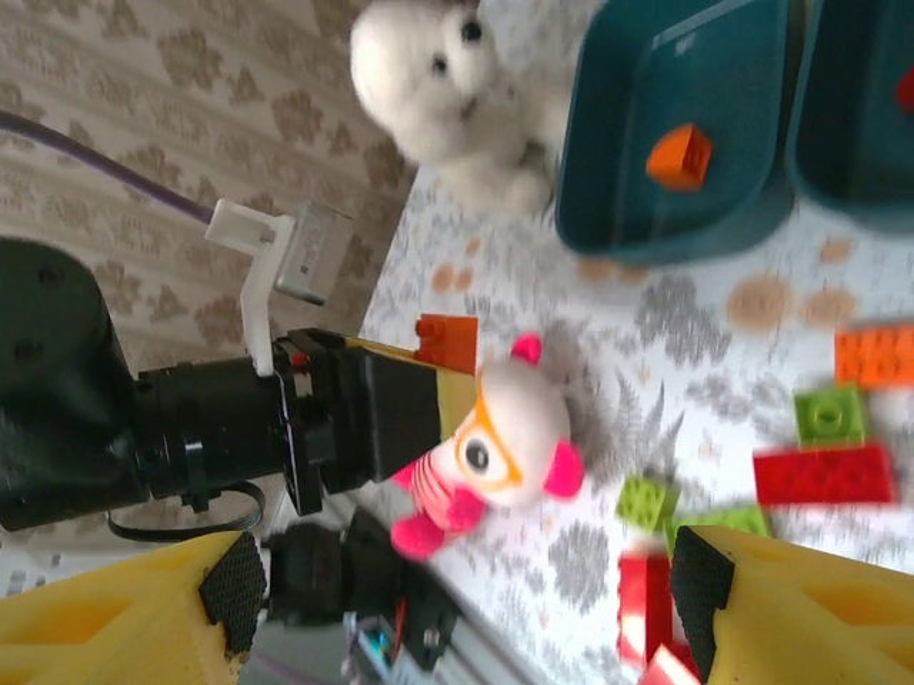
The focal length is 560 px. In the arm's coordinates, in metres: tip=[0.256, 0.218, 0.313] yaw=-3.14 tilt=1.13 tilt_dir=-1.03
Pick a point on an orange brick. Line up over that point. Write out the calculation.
Orange brick: at (679, 154)
Spot straight below the gripper: (911, 583)
Offset right in the picture ≈ -0.044 m
Offset up in the picture ≈ 0.288 m
Picture right, in the arm's axes = (cos(yaw), sin(yaw)) = (cos(-3.14), sin(-3.14)) = (-1.000, -0.002)
Picture up, in the arm's axes = (-sin(yaw), cos(yaw)) = (0.002, -1.000)
Move = offset right * picture right + offset up * picture up = -0.044 * (-1.000, -0.002) + 0.288 * (0.002, -1.000) = (0.045, -0.288) m
Goal = tip + move = (0.256, 0.218) + (0.045, -0.288) = (0.301, -0.070) m
Length of the move = sqrt(0.045^2 + (-0.288)^2) = 0.291 m
Lined up to begin with (within 0.02 m)? 0.291 >= 0.02, so no
